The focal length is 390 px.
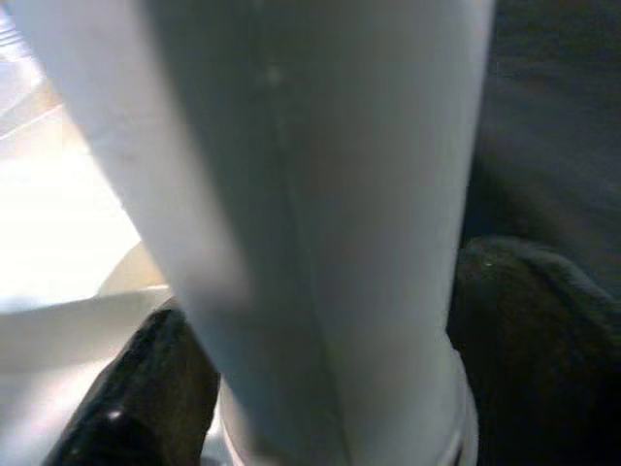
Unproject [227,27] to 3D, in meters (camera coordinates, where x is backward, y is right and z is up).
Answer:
(-0.069, -0.015, 0.035)

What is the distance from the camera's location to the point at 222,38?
7.0cm

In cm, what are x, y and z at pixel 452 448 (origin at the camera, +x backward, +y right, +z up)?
(-7.1, 2.6, -4.0)

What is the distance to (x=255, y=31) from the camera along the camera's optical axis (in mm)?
68

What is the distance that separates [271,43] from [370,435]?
0.230 feet

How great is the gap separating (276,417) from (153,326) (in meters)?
0.03

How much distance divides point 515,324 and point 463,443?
0.02m

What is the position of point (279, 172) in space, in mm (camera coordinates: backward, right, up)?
(-71, -5, 10)

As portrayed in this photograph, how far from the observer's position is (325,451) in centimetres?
7.1

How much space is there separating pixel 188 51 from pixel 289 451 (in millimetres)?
77

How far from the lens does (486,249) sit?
7.7 cm

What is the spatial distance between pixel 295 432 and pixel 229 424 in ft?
0.05

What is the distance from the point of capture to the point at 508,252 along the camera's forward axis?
7.3 centimetres

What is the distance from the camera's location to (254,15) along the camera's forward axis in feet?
0.22

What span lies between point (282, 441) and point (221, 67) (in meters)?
0.07

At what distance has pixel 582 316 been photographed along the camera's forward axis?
0.197ft

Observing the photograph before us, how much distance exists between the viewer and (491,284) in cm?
7.3

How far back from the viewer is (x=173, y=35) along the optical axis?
7.6 cm
